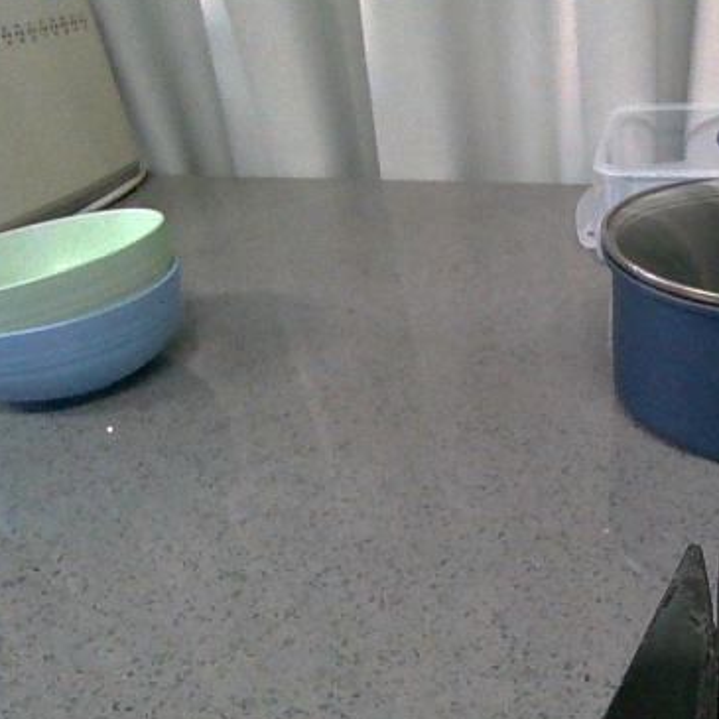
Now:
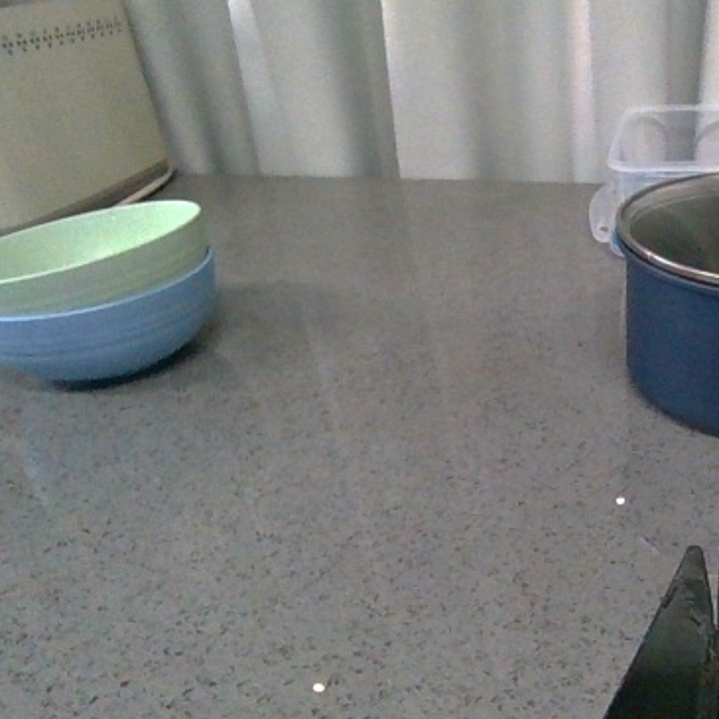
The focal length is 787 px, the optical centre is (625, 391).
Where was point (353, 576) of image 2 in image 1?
[321, 618]
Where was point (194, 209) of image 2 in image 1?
[157, 218]
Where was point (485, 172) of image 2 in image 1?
[468, 173]
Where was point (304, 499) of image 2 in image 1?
[271, 531]
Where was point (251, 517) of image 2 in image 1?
[213, 551]
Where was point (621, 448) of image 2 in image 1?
[607, 472]
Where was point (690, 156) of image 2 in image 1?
[680, 156]
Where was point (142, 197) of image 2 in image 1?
[109, 203]
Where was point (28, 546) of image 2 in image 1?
out of view
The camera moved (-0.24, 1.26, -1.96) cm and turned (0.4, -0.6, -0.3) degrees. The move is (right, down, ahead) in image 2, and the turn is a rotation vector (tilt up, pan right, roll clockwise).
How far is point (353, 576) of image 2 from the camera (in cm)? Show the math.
Same point in image 1: (321, 618)
Lens distortion: small
With the camera's turn undone = (321, 618) rotated by (-0.4, 0.6, 0.3) degrees = (329, 621)
Shift in y = 621 - 576 = 45 px
Pixels from centre = 621 - 391 = 230 px
Depth = (focal length × move down - pixels from centre × move ahead) / shift = (787 × 1.26 - 230 × (-1.96)) / 45 = (991.62 - (-450.8)) / 45 = 1442.42 / 45 = 32.1 cm
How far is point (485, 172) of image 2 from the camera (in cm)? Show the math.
Same point in image 1: (468, 173)
Lens distortion: small
With the camera's turn undone = (468, 173) rotated by (-0.4, 0.6, 0.3) degrees = (478, 179)
Shift in x = 478 - 485 = -7 px, too small to triangulate
Depth by eye ≈ 80.3 cm
